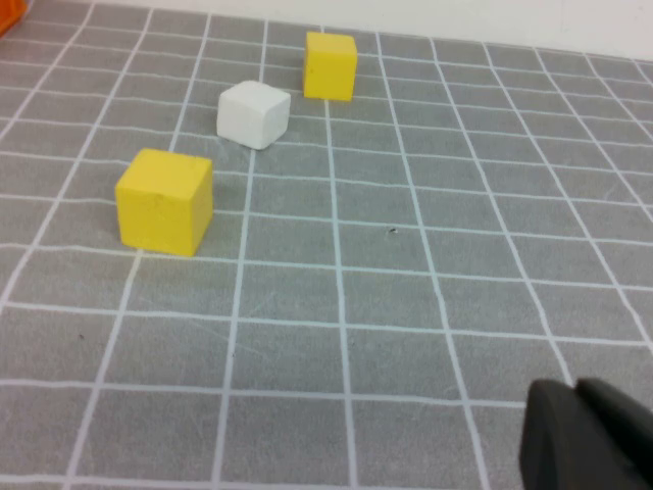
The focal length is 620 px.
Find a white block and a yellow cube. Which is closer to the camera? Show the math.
White block: at (252, 109), depth ≈ 38.2 cm
Yellow cube: at (164, 191), depth ≈ 29.0 cm
Depths: 29.0 < 38.2
Closer: yellow cube
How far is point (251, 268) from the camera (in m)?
0.315
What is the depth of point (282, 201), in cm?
36.2
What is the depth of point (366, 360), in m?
0.279
